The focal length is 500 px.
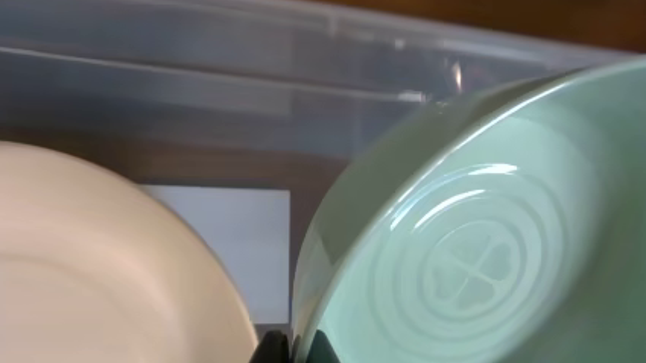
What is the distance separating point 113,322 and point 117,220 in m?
0.053

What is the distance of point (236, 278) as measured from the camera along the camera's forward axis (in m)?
0.262

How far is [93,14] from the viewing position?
0.471ft

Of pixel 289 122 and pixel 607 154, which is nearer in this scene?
pixel 607 154

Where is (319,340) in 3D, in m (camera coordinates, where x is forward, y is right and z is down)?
(0.086, -0.001, 0.028)

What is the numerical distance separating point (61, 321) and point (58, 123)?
0.324 feet

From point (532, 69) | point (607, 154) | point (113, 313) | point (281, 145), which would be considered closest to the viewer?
point (607, 154)

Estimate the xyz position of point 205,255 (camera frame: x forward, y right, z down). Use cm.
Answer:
(19.9, -4.8, 3.0)

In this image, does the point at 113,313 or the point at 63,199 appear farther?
the point at 113,313

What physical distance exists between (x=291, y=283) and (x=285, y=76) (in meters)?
0.131

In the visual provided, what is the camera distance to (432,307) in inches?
5.64

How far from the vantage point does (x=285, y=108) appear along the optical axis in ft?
0.722

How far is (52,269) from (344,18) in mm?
163

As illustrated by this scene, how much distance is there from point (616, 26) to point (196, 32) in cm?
34.9

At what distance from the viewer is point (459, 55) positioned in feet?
0.545

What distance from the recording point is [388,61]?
0.169 metres

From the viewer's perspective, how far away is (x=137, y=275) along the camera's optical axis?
21.4 cm

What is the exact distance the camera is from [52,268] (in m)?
0.209

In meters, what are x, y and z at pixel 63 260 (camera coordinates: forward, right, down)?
(0.209, -0.113, 0.034)

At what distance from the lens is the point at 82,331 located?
8.42 inches

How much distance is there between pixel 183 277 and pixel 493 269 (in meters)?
0.126

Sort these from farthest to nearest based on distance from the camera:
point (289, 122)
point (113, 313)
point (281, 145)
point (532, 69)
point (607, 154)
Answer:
point (281, 145) → point (289, 122) → point (113, 313) → point (532, 69) → point (607, 154)

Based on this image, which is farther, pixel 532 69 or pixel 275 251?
pixel 275 251
